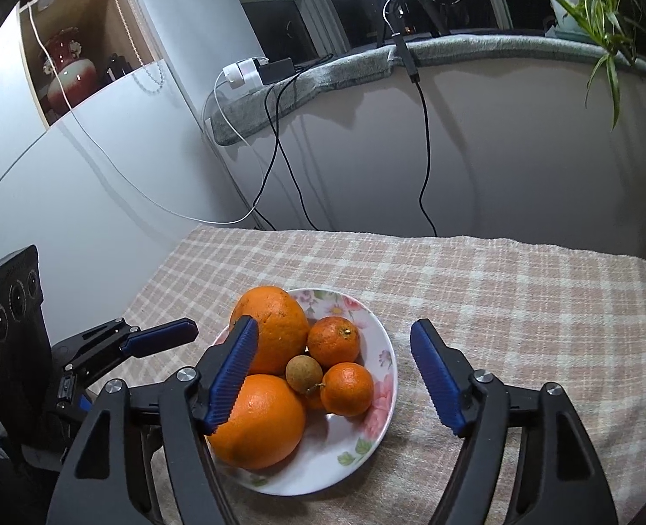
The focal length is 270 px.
Quick check: how far is the checked worktop at pixel 504,291 from the point at 398,406? No need to be exact.
Answer: Looks like 13 centimetres.
Compute the depth of the checked worktop at pixel 504,291 in camera coordinates. No need to be exact.
Answer: About 20 centimetres.
I need the depth offset of the point at 320,22 relative to the point at 185,330, please. No need to be exact.
Answer: The point at 320,22 sits 61 centimetres further back.
I want to know how far the point at 344,370 is from the camera. No need to be exact.
Answer: Close to 16 centimetres.
The point at 398,406 and the point at 342,469: which of them is farther from the lens?
Answer: It's the point at 398,406.
